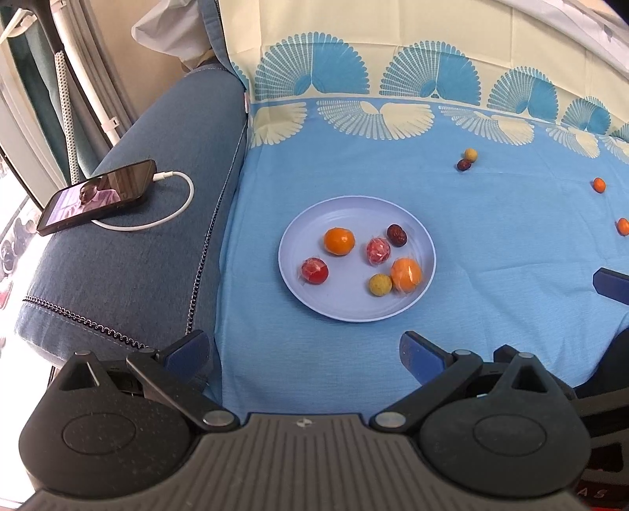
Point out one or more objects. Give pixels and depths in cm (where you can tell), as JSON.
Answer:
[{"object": "pale lilac plate", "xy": [307, 298], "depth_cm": 34.7}, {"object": "bare orange", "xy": [339, 241], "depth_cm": 37.4}, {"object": "dark red date", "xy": [396, 234], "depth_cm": 38.3}, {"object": "white charging cable", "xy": [192, 190]}, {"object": "blue cloth", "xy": [491, 244], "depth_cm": 37.4}, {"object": "small yellow fruit", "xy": [380, 284], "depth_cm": 33.8}]

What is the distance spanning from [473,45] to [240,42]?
570mm

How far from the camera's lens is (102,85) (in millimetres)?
630

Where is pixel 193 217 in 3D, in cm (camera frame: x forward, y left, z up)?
(35.1, 14.4, 5.7)

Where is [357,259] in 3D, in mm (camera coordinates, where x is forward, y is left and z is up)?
(382, -68, 4)

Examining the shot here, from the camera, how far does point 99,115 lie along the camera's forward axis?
0.569m

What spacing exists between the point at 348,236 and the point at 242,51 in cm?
52.4

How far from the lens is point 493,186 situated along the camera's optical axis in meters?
0.445

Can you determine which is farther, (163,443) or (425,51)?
(425,51)

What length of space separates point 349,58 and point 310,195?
380 mm

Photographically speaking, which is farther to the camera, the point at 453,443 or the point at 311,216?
the point at 311,216

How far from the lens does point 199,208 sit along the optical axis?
0.367 meters

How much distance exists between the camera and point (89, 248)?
0.234 m

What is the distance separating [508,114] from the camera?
0.586 metres

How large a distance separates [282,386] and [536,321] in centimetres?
33.3

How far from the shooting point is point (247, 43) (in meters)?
0.522

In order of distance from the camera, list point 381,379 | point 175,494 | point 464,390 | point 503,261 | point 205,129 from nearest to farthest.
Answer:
1. point 175,494
2. point 464,390
3. point 381,379
4. point 503,261
5. point 205,129

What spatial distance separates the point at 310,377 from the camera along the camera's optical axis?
11.76 inches
